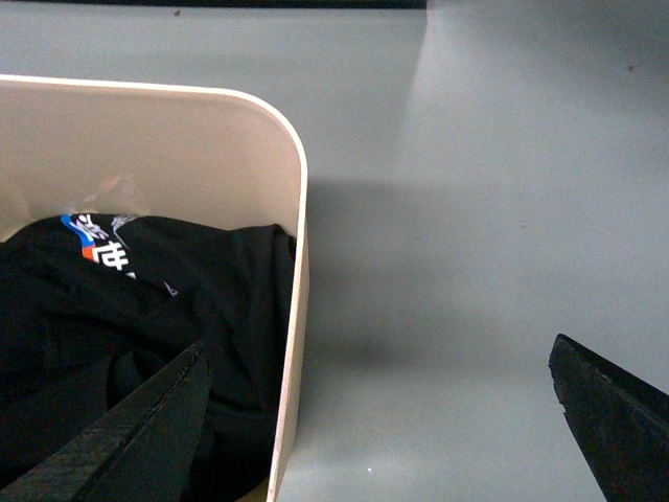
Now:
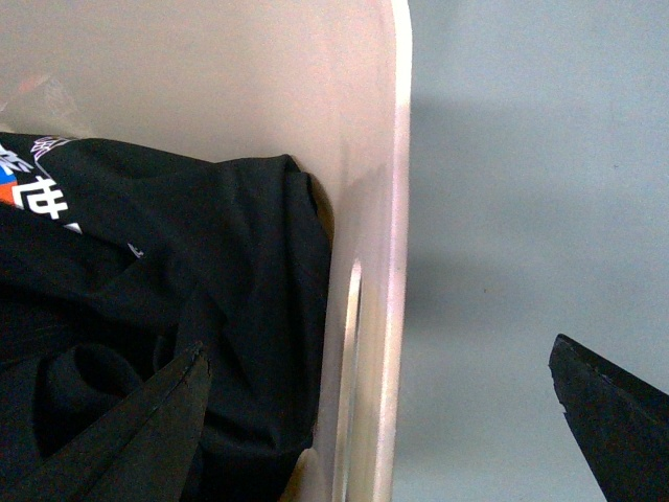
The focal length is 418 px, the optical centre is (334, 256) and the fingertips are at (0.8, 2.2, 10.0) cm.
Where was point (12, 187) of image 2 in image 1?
[92, 249]
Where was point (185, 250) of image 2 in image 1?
[207, 287]
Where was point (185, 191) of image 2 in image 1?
[209, 249]
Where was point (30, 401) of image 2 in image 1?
[104, 383]
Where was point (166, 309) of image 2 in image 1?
[191, 329]
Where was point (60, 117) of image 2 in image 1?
[129, 202]
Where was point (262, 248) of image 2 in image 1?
[258, 285]
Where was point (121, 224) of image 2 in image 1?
[165, 272]
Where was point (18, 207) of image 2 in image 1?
[95, 262]
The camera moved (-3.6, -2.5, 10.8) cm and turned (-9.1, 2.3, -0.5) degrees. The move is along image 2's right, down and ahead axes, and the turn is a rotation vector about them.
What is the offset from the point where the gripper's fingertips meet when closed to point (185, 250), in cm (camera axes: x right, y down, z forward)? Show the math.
Match in image 1: (207, 287)
Lens distortion: small
Without the rotation = (207, 287) rotated by (9.1, -2.3, 0.5) degrees = (188, 219)
Disparity in y = 219 − 250 = -31 px
Pixels from centre = 219 − 256 = -37 px
Depth = (focal length × move down − pixels from centre × move ahead) ÷ disparity = (418 × (-2.5) − (-37) × 10.8) ÷ (-31) = (-1045 − (-399.6)) ÷ (-31) = -645.4 ÷ (-31) = 20.8 cm
Right of the camera = (x − centre x) × depth ÷ focal length = (185 − 334) × 20.8 ÷ 418 = -7.4 cm
Down from the camera = (y − centre y) × depth ÷ focal length = (250 − 256) × 20.8 ÷ 418 = -0.3 cm
Offset = (right, down, depth) − fingertips = (-7.4, -0.3, 20.8) − (0.8, 2.2, 10.0) = (-8.2, -2.5, 10.8) cm
Between the fingers? no
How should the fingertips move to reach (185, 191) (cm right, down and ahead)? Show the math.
Match in image 1: (209, 249)
Lens distortion: small, but the shift is too small to rely on once the turn is undone
Depth by eye ≈ 22.2 cm
Right of the camera = (x − centre x) × depth ÷ focal length = (185 − 334) × 22.2 ÷ 418 = -7.9 cm
Down from the camera = (y − centre y) × depth ÷ focal length = (191 − 256) × 22.2 ÷ 418 = -3.5 cm
Offset = (right, down, depth) − fingertips = (-7.9, -3.5, 22.2) − (0.8, 2.2, 10.0) = (-8.7, -5.7, 12.2) cm
Between the fingers? no
